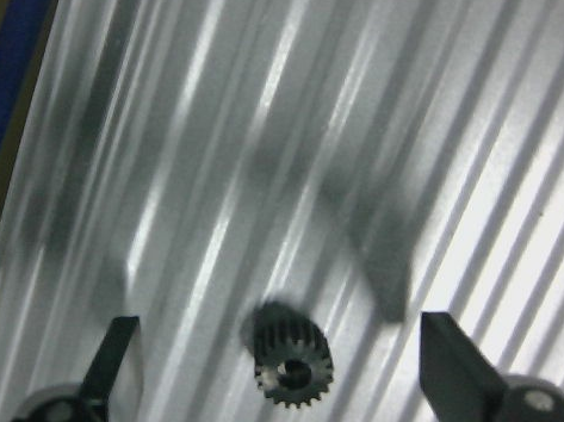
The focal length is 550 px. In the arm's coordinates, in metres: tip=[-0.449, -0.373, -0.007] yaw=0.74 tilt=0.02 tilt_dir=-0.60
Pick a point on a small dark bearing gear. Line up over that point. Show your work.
Small dark bearing gear: at (293, 357)
Spot straight below the gripper: (278, 335)
Error right in the picture: about 0.004 m
Error up in the picture: about 0.000 m
Picture right, in the arm's axes = (cos(yaw), sin(yaw)) = (cos(0.74), sin(0.74)) = (0.738, 0.674)
Picture up, in the arm's axes = (-sin(yaw), cos(yaw)) = (-0.674, 0.738)
Move = error right * picture right + error up * picture up = 0.004 * (0.738, 0.674) + 0.000 * (-0.674, 0.738) = (0.003, 0.003) m
Target = tip + move = (-0.449, -0.373) + (0.003, 0.003) = (-0.446, -0.370) m
Distance to move = sqrt(0.003^2 + 0.003^2) = 0.004 m
Lined up to begin with (within 0.02 m)? 0.004 < 0.02, so yes
